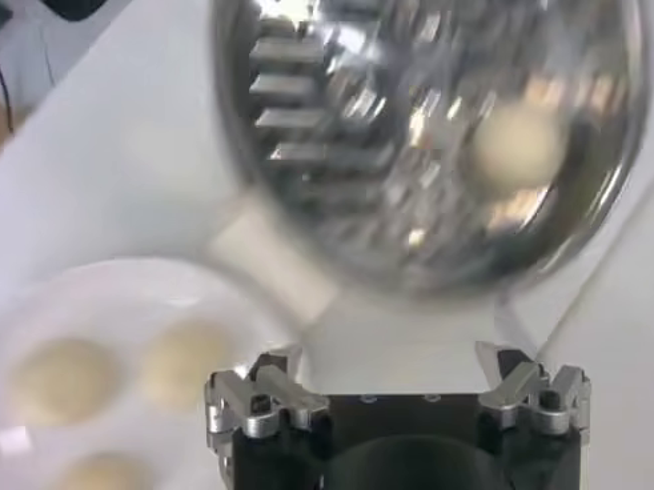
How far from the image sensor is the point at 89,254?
0.431 meters

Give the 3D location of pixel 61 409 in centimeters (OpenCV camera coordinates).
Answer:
(-24.6, 15.4, 43.0)

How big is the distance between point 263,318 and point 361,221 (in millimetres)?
176

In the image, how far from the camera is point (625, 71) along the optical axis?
30.0cm

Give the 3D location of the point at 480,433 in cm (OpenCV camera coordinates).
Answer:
(5.1, 6.3, 14.0)

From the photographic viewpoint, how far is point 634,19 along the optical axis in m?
0.291

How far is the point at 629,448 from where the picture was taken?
0.557 m

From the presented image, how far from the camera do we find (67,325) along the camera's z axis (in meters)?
0.423

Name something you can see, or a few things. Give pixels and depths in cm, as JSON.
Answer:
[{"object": "plate", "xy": [101, 285], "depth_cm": 42.1}, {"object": "metal bowl", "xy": [380, 173], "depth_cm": 33.2}]

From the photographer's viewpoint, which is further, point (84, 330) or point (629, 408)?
point (629, 408)

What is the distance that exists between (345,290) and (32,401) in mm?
309

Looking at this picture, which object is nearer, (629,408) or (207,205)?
(207,205)

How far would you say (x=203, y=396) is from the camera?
0.453 meters

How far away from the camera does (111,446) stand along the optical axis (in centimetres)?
44.1

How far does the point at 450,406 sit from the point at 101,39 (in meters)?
0.443

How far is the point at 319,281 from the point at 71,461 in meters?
0.290

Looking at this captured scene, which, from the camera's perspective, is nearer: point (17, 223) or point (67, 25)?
point (17, 223)

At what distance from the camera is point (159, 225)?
0.440 m
